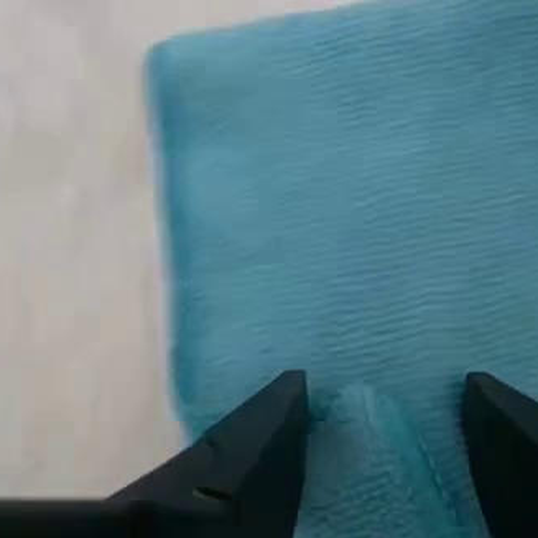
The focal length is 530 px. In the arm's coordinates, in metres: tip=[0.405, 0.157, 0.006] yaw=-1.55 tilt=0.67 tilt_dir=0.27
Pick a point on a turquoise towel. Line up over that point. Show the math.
Turquoise towel: at (474, 196)
Going straight down, the gripper lands at: (394, 394)
Error right in the picture ≈ 0.020 m
Error up in the picture ≈ 0.046 m
Picture right, in the arm's axes = (cos(yaw), sin(yaw)) = (cos(-1.55), sin(-1.55)) = (0.021, -1.000)
Picture up, in the arm's axes = (-sin(yaw), cos(yaw)) = (1.000, 0.021)
Move = error right × picture right + error up × picture up = 0.020 × (0.021, -1.000) + 0.046 × (1.000, 0.021) = (0.046, -0.019) m
Goal = tip + move = (0.405, 0.157) + (0.046, -0.019) = (0.451, 0.138) m
Distance to move = √(0.046² + (-0.019)²) = 0.050 m
Lined up before moving (within 0.02 m)? 0.050 ≥ 0.02, so no
